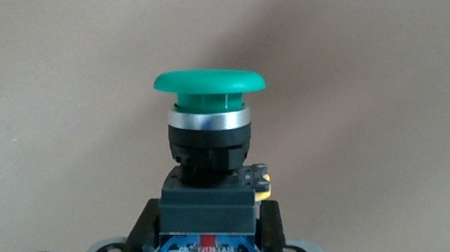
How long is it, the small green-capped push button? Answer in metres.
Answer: 0.034 m
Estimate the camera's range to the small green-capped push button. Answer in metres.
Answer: 0.133 m
